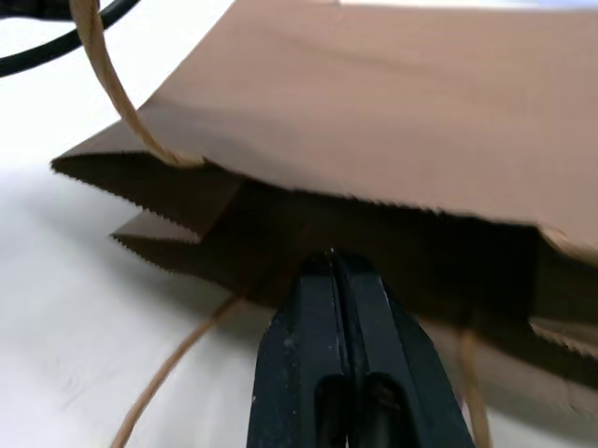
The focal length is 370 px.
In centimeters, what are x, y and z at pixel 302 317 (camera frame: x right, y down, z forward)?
(0.1, 1.7, 6.7)

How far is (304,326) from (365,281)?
16 millimetres

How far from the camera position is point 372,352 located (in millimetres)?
61

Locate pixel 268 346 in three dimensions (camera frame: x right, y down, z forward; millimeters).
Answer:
(-5, 22, 67)

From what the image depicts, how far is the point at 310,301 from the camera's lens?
0.230ft

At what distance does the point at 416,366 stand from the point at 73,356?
0.354 feet

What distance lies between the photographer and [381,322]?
6.6 centimetres

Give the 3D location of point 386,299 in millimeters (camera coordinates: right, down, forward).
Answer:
(18, 15, 71)

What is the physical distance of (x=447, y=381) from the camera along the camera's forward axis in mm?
61

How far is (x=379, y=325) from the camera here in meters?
0.065

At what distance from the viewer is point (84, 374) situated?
0.112 metres

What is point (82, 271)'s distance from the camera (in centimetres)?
14.1

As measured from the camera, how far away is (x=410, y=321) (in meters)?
0.069

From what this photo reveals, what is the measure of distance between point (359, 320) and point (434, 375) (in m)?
0.015

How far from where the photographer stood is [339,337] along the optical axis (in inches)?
2.54
